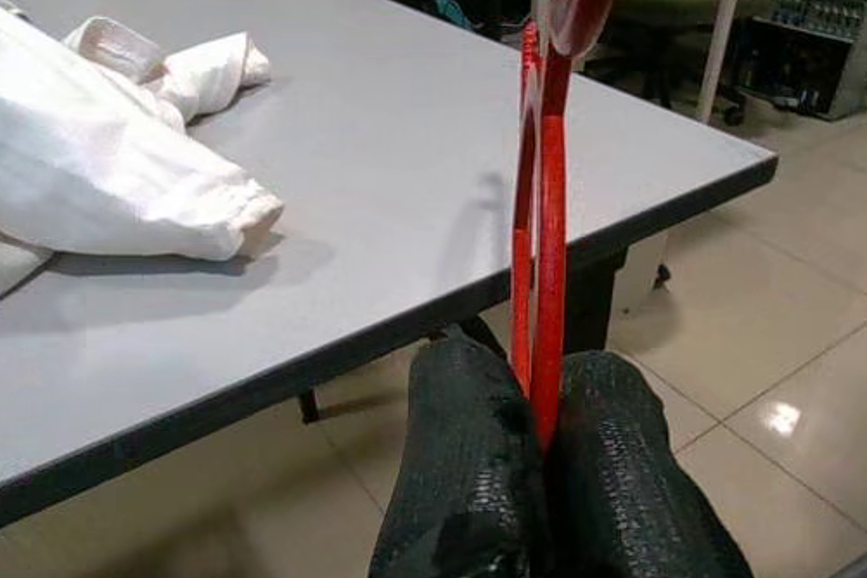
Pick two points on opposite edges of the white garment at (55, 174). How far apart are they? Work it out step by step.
Real size ≈ 7.2 cm
Edge pixels: (20, 240), (108, 77)
Apparent size = √((108 - 20)² + (240 - 77)²) = 185 px
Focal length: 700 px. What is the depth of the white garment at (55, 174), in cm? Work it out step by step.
Distance = focal length × real size / apparent size = 700 × 7.2 / 185 = 27.2 cm
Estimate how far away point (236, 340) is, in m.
0.246
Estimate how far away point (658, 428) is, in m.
0.074
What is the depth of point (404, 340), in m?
0.268
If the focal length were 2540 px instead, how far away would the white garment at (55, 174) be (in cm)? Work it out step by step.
Distance = focal length × real size / apparent size = 2540 × 7.2 / 185 = 98.9 cm
